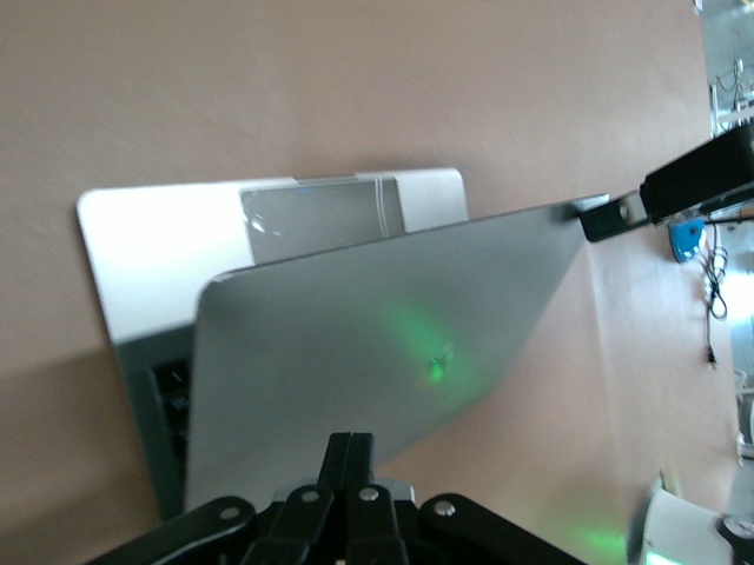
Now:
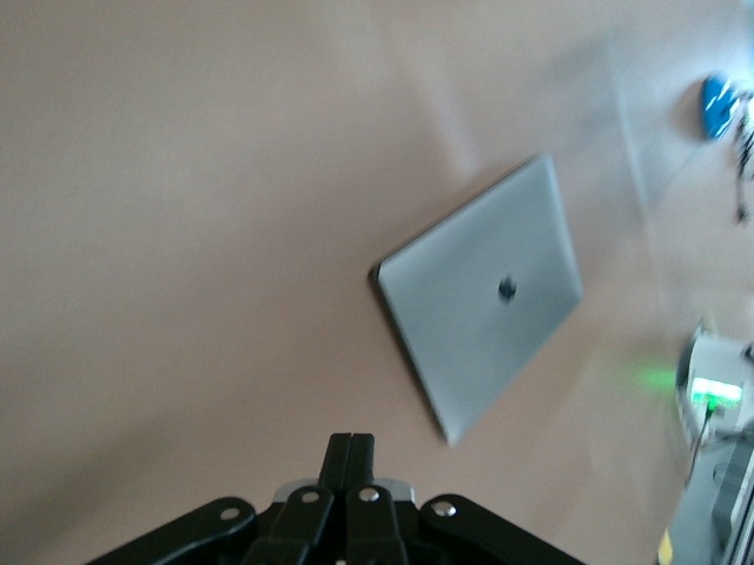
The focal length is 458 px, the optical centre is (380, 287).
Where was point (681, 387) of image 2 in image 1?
[632, 559]
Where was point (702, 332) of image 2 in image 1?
[661, 489]
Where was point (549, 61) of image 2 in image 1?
[492, 79]
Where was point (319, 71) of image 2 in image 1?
out of view
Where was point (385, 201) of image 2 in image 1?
[161, 114]
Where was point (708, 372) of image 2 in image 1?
[668, 547]
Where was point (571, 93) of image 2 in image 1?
[517, 129]
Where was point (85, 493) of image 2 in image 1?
out of view
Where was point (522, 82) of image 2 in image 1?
[450, 81]
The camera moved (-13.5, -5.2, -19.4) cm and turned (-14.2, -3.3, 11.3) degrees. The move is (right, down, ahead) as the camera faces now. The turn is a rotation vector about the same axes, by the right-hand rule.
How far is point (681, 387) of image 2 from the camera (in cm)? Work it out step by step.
Match in image 1: (632, 559)
Lens distortion: small
Corrected for the turn = (632, 559) rotated by (14.2, 3.3, -11.3) degrees = (677, 378)
Disparity in y = 378 - 387 = -9 px, too small to triangulate
Estimated depth ≈ 91.7 cm
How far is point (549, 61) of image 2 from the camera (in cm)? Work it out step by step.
Match in image 1: (492, 79)
Lens distortion: small
Corrected for the turn = (492, 79) rotated by (14.2, 3.3, -11.3) degrees = (478, -109)
Disparity in y = -109 - 61 = -170 px
Pixels from centre = -109 - 287 = -396 px
Depth = (focal length · move down - pixels from centre · move ahead) / disparity = (458 · (-5.2) - (-396) · (-19.4)) / (-170) = (-2381.6 - 7682.4) / (-170) = -10064 / (-170) = 59.2 cm
